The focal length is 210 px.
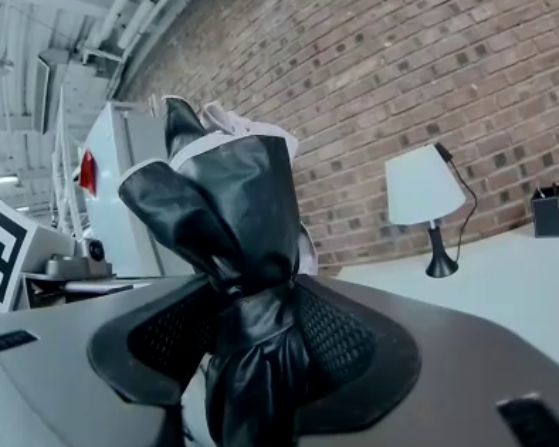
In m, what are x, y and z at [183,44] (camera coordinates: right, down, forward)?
(-0.605, -1.102, 0.969)

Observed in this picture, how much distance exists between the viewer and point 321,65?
681 millimetres

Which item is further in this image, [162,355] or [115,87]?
[115,87]

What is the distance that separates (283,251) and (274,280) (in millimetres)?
15

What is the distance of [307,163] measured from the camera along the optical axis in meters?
0.84

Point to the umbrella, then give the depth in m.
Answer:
(234, 229), 0.099 m

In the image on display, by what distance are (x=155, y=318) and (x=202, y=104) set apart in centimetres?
123.8

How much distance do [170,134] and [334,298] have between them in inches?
4.55

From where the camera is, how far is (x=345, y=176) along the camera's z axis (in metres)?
0.79

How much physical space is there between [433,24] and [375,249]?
2.756 ft

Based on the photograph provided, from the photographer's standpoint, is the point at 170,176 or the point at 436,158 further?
the point at 436,158

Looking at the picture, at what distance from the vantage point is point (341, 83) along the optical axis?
0.67m

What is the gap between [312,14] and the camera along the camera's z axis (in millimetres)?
611

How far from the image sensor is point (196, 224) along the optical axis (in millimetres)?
93

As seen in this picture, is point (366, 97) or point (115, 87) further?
point (115, 87)

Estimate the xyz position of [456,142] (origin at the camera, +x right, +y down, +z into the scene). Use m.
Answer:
(0.585, -0.229, 0.567)

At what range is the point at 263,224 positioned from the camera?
10.3 cm

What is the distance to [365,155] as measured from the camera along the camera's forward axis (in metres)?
0.73
